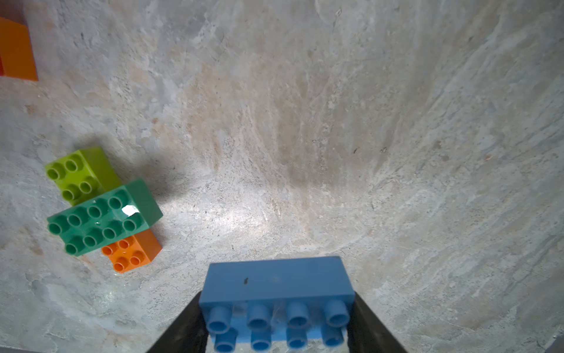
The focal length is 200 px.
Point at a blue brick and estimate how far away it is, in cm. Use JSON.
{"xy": [269, 300], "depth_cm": 7.8}
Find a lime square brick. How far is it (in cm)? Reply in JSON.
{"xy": [83, 174], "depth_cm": 14.7}
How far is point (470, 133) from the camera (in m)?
0.156
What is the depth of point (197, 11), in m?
0.135
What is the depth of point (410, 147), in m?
0.160
